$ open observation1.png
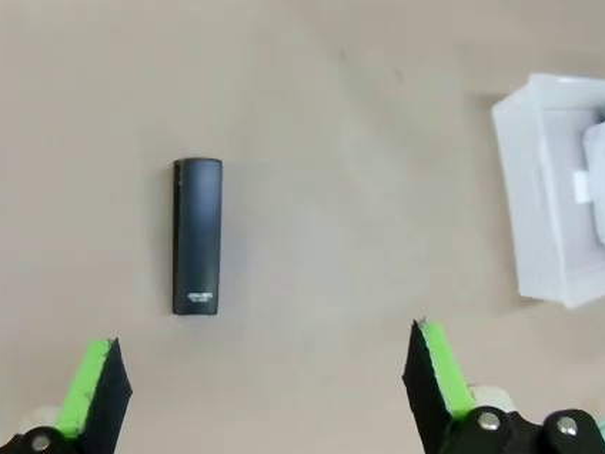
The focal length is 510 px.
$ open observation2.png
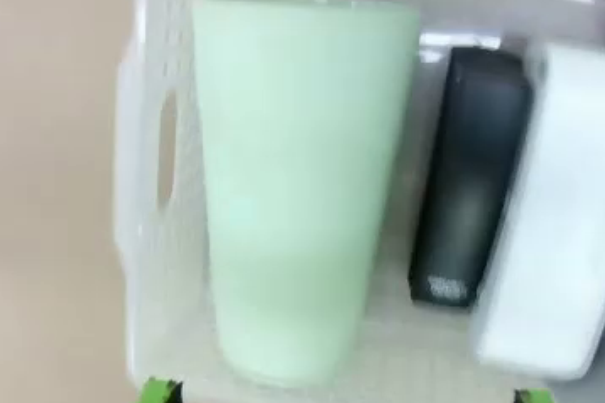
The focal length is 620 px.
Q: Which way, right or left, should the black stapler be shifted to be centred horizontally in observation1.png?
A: Right
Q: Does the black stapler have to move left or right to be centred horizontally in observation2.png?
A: Left
